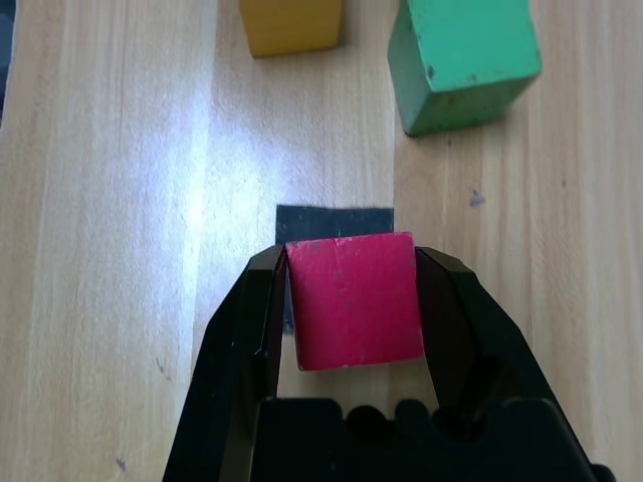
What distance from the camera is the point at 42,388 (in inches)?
6.24

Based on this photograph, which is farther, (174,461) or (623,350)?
(623,350)

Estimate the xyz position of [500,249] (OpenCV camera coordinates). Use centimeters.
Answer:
(7.6, 0.4, 16.4)

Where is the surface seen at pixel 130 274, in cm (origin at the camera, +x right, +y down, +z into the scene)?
(-7.8, 1.5, 16.4)

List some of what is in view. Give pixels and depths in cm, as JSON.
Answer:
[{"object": "red block", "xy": [353, 299], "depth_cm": 11.8}]

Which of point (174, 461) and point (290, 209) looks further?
point (290, 209)

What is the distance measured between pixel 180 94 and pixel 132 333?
0.10m

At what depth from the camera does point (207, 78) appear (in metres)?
0.17

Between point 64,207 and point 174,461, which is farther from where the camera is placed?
point 64,207

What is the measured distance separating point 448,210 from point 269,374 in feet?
0.36

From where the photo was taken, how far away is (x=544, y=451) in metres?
0.06

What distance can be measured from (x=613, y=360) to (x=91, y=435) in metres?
0.21

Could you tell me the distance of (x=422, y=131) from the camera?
0.17 meters

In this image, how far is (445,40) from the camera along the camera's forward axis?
135 millimetres

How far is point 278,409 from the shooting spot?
2.44 inches

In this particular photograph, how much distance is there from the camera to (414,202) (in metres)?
0.17

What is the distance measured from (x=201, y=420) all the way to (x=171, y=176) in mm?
124

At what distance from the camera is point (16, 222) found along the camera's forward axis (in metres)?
0.17
